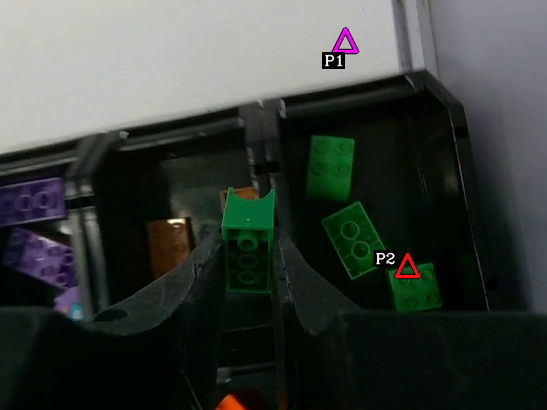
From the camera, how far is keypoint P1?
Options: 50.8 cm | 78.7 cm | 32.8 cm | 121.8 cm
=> 32.8 cm
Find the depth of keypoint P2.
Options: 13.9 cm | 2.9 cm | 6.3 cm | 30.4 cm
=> 30.4 cm
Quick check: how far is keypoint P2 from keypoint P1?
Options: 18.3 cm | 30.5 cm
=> 18.3 cm
